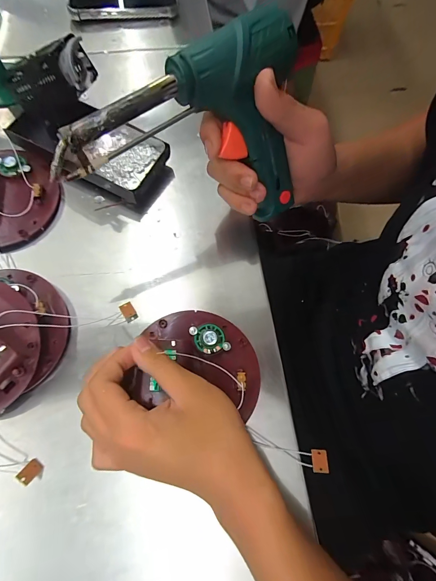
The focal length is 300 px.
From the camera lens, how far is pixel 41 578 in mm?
204

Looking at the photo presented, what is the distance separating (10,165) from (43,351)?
21.2cm

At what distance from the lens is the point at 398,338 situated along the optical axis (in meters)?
0.262

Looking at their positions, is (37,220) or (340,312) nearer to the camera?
(37,220)

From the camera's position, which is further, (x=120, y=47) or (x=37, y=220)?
(x=120, y=47)

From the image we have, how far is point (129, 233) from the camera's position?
1.460 ft

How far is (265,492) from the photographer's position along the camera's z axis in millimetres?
188

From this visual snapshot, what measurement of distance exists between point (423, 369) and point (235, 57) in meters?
0.255

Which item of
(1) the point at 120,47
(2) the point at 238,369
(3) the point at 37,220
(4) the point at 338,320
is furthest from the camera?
(1) the point at 120,47

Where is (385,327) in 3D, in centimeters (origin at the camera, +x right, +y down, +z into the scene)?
(15.1, 3.6, 27.7)

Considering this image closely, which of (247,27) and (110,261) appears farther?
(110,261)

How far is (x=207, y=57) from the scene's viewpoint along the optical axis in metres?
0.197

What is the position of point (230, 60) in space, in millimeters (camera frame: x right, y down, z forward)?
(6, -145, 202)

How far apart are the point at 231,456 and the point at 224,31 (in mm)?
276

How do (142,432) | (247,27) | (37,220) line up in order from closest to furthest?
(142,432) → (247,27) → (37,220)

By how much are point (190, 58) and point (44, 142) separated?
243 millimetres

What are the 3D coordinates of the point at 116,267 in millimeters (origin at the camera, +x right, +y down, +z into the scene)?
(-157, -31, 442)

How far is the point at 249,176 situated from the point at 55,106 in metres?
0.241

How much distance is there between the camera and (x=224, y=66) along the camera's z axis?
0.661 feet

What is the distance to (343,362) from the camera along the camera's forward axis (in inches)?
14.10

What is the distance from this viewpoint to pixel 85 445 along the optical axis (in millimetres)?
238

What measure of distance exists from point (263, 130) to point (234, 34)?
61 mm

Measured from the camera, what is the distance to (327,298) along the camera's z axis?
0.397 m
